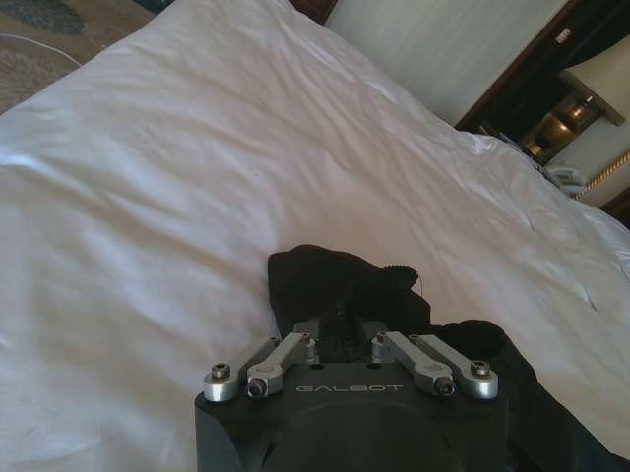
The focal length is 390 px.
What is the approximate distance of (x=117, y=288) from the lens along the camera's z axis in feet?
0.828

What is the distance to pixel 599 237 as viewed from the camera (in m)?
1.340

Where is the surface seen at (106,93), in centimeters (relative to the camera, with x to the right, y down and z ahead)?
(-21.7, -15.2, 39.6)

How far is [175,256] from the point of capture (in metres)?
0.300

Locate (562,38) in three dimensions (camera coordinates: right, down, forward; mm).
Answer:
(1912, -1581, 2999)

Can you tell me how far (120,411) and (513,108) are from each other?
3792 mm

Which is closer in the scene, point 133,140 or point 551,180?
point 133,140

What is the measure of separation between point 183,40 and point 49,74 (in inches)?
43.90

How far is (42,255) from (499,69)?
12.521 ft

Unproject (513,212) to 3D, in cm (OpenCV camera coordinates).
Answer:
(53.4, -7.8, 105.2)

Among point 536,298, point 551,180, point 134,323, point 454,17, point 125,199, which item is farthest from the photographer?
point 454,17

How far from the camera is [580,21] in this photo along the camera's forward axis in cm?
292.2

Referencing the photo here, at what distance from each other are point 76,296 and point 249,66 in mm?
545

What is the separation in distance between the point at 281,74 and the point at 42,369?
66.9 cm

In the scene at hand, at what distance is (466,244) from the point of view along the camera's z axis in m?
0.659

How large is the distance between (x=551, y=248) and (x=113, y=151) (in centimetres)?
103.4

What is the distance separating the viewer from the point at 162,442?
210 mm

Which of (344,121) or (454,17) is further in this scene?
(454,17)

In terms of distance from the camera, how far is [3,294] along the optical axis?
0.209 m

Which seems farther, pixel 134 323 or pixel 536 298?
pixel 536 298

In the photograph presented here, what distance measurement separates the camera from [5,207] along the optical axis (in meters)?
0.246

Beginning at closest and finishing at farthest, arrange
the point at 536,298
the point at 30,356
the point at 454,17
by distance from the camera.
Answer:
1. the point at 30,356
2. the point at 536,298
3. the point at 454,17

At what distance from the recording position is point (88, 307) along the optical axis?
0.232m
